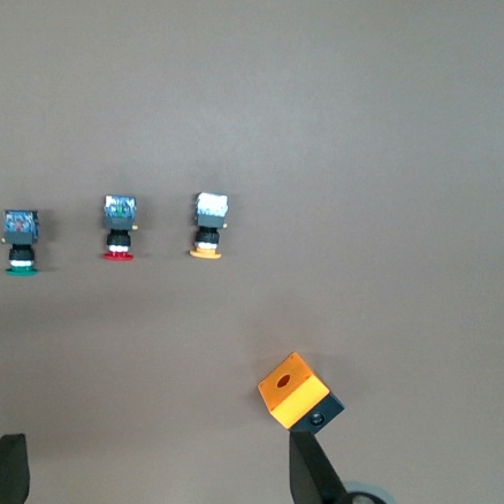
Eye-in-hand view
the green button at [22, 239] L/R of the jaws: left
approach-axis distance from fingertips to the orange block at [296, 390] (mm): 365
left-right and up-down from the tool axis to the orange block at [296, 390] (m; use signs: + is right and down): (0.146, 0.121)
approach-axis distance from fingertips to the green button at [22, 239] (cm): 36.8
